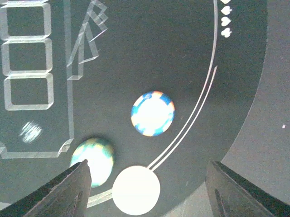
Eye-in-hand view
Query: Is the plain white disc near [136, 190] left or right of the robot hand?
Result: left
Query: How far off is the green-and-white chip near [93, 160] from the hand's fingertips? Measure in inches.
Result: 3.5
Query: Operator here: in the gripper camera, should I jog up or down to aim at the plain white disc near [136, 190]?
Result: down
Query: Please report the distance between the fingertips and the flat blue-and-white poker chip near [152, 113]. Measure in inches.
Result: 3.2
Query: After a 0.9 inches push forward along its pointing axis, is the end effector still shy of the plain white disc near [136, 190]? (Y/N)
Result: Y.
